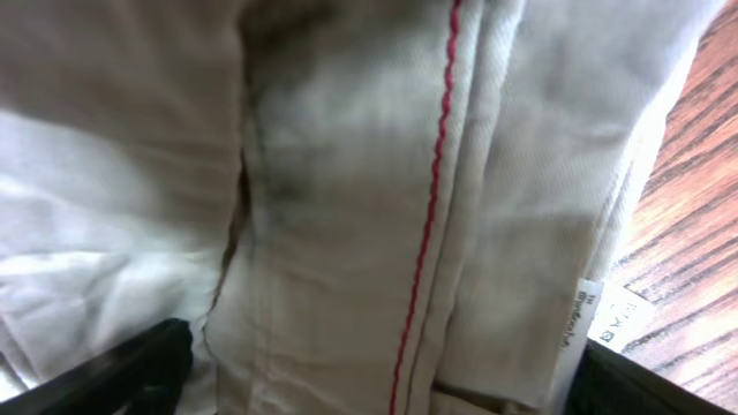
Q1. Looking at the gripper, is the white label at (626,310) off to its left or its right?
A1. right

